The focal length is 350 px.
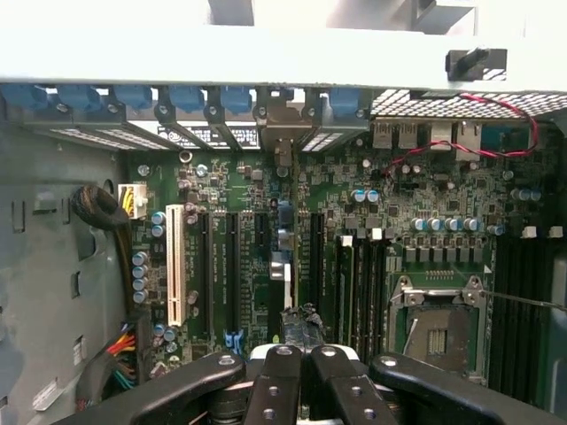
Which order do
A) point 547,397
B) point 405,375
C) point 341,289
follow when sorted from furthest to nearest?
1. point 547,397
2. point 341,289
3. point 405,375

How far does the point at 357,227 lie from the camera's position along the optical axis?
256 millimetres

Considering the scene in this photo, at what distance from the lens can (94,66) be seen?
0.10 metres

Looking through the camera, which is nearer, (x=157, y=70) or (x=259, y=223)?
(x=157, y=70)

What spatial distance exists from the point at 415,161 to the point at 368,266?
0.08m

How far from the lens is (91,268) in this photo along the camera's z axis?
214 millimetres

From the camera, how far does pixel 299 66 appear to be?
10.4cm

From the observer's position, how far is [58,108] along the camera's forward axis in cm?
13.9

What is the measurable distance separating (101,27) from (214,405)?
111 mm

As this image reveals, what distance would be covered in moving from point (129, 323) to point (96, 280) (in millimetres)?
39

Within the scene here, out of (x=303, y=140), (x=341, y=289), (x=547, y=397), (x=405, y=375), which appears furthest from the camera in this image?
(x=547, y=397)

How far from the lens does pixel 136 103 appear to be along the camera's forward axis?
13.4cm

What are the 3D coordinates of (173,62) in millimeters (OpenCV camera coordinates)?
(-32, -45, 102)

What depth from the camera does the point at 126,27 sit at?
0.329 ft

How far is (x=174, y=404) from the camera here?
8.3cm

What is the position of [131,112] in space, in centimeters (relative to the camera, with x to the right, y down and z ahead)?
(-6.3, -4.4, 14.4)

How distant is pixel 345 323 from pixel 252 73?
0.21 meters

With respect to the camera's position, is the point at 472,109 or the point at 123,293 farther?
the point at 123,293

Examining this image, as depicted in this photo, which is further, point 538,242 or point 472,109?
point 538,242

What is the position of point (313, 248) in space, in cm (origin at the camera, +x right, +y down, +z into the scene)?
(2.2, 2.3, 25.7)

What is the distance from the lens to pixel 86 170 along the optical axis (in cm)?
20.6

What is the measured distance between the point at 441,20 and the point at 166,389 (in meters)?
0.28

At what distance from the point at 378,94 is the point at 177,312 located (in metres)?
0.19
